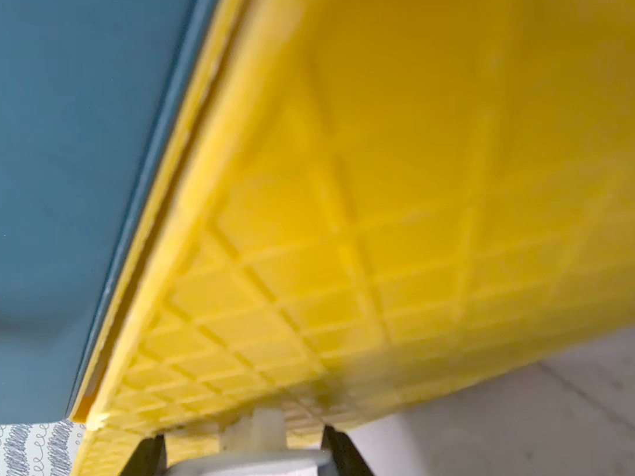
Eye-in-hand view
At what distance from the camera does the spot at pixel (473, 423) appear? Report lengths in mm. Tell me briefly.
Close to 96 mm.
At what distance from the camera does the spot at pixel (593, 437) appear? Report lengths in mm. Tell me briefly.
Close to 79 mm.
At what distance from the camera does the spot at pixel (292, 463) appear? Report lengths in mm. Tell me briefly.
Close to 85 mm.
